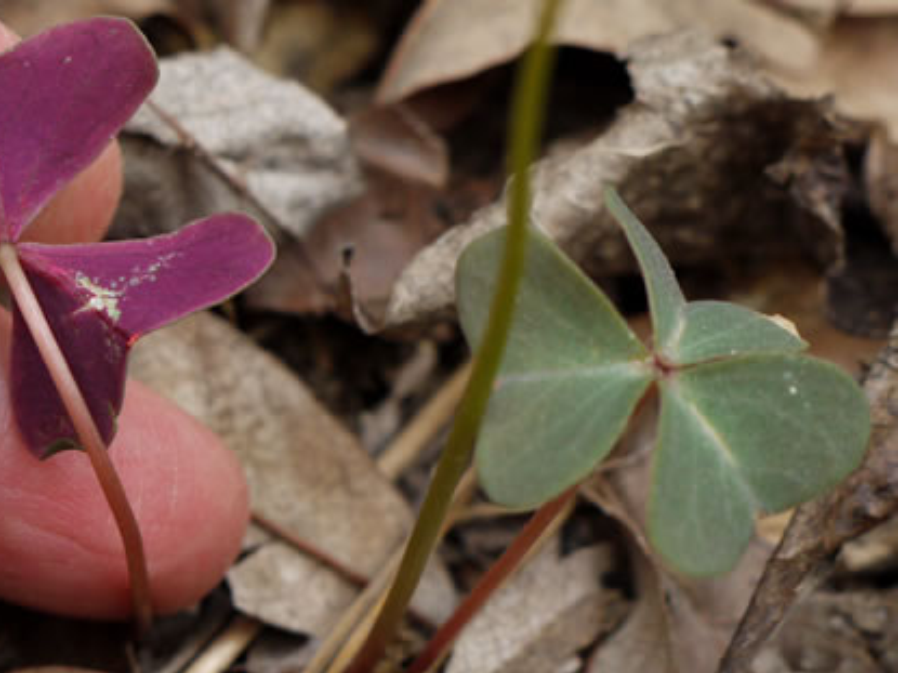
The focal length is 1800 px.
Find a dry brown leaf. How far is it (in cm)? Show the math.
Pixel: (674, 178)
Edges: (405, 269), (834, 126)
Size in pixels = √((834 − 405)² + (269 − 126)²) = 452 px
Actual size ≈ 3.6 cm
Depth = focal length × actual size / size in pixels = 1800 × 3.6 / 452 = 14.3 cm
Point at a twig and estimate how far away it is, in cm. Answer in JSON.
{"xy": [215, 658], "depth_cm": 13.0}
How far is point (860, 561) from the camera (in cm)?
13.4
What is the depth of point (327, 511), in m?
0.138
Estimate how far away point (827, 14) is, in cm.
16.3
